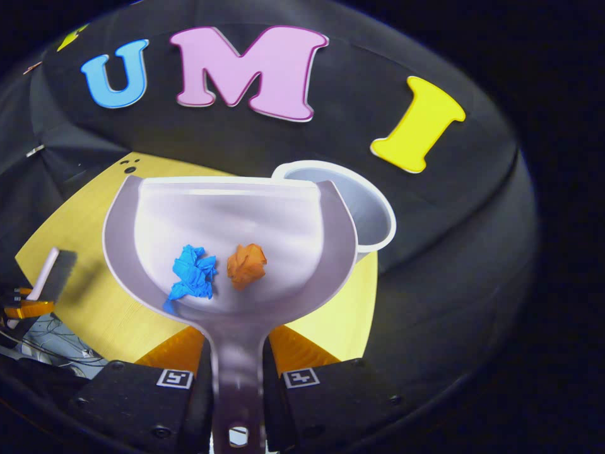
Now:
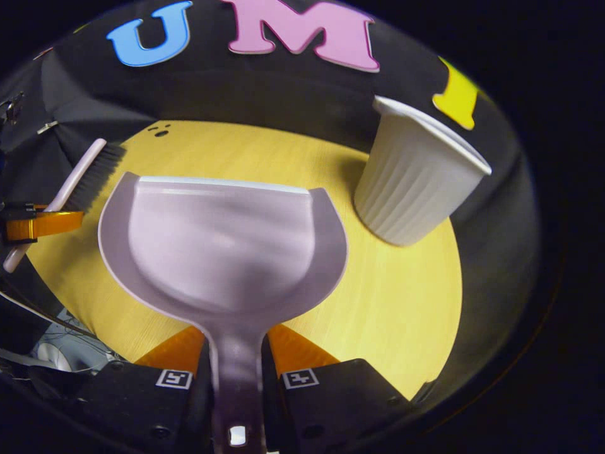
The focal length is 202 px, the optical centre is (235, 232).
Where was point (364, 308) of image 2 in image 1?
hidden
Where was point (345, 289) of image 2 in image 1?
hidden
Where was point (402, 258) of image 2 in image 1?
hidden
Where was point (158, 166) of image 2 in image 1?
hidden
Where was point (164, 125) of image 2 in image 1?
[134, 159]
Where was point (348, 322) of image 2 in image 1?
hidden
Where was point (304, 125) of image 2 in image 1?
[251, 168]
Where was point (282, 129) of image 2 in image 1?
[233, 170]
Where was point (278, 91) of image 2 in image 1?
[226, 135]
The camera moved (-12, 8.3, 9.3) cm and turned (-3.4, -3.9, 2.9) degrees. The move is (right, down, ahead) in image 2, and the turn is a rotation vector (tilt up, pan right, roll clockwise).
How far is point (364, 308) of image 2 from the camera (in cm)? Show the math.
Same point in image 1: hidden, so can't triangulate
Depth ≈ 26.7 cm
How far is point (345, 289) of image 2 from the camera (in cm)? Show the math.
Same point in image 1: hidden, so can't triangulate
Depth ≈ 29.1 cm
